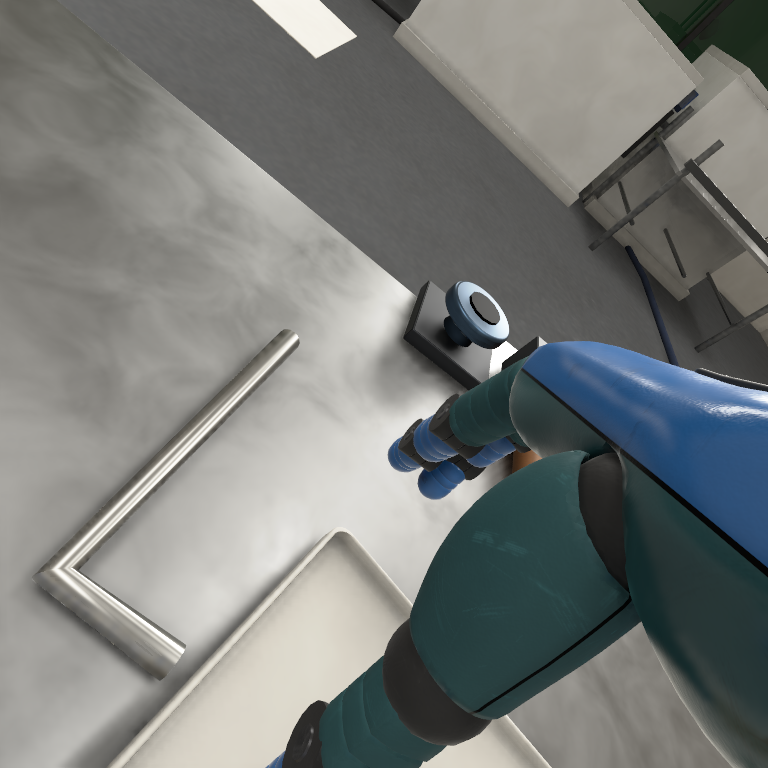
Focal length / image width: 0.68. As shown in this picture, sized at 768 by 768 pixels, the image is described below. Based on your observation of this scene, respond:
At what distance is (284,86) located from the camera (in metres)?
2.537

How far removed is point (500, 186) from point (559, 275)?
803mm

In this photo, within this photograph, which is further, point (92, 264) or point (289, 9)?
point (289, 9)

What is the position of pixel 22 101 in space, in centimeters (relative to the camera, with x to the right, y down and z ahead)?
(-23.6, -18.4, 34.6)

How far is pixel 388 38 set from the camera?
4048mm

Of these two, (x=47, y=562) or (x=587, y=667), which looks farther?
(x=587, y=667)

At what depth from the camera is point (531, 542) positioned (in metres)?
0.080

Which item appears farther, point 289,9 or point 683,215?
point 683,215

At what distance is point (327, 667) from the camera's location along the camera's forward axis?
261 mm

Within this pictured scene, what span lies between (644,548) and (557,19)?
4.801 meters

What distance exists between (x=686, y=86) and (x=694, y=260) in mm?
1737

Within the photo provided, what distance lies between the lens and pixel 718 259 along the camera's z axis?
16.652ft

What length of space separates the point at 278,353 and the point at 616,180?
17.642 ft

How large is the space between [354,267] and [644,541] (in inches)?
17.20

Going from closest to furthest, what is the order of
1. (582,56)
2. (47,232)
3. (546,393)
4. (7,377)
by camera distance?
(546,393), (7,377), (47,232), (582,56)

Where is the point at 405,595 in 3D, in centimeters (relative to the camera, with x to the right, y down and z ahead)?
(1.3, 12.9, 32.3)

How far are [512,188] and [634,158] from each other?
163.9 centimetres

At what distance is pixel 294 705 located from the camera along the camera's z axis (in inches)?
9.49

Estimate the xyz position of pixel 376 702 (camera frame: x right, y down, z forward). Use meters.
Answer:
(-0.001, 0.059, 0.099)

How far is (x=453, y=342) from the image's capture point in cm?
48.8

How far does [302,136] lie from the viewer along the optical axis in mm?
2381

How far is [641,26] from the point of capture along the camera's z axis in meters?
3.780

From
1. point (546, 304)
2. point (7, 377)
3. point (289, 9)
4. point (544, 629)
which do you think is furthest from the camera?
point (546, 304)
